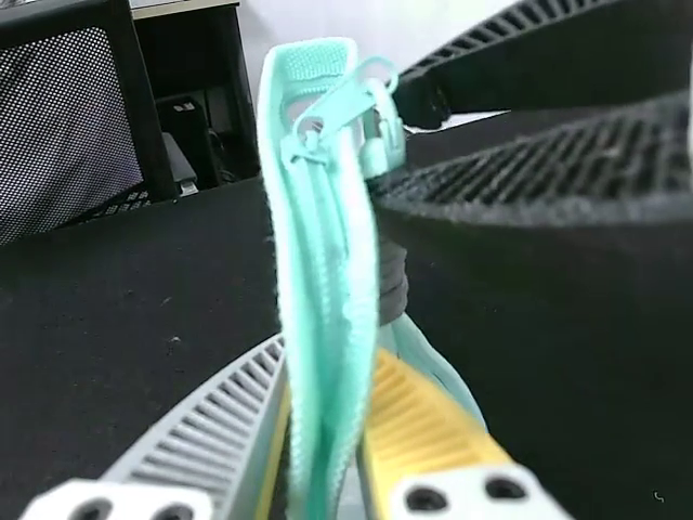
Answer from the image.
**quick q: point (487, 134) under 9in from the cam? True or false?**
False

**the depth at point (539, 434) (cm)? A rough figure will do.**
26

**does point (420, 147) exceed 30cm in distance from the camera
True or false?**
True

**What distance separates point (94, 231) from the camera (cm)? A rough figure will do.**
40

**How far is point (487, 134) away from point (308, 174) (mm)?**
427

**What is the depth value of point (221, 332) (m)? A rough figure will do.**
0.31

